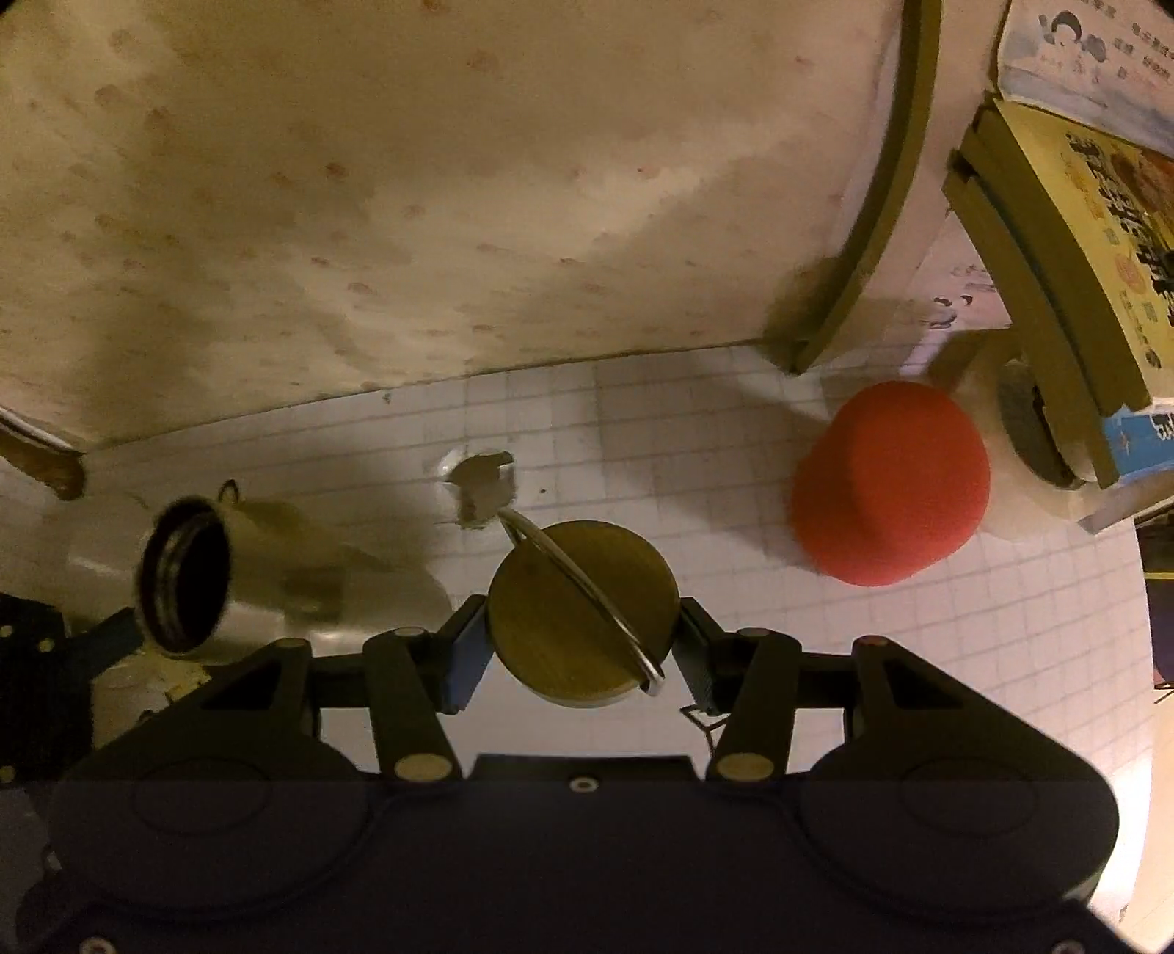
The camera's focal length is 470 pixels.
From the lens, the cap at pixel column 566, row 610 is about 11.6 cm away.
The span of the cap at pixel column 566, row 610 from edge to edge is 4.9 cm.
